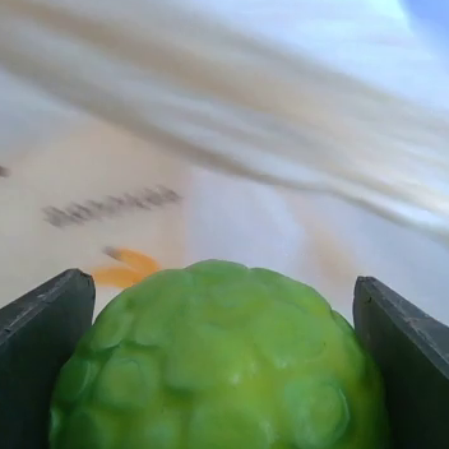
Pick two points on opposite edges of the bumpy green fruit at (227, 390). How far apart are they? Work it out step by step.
True size ≈ 6.5 cm
Edges: (54, 390), (383, 390)
Apparent size = 383 - 54 = 329 px
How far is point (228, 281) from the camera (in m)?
0.11
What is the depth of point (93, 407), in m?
0.10
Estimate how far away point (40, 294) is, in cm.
12.4
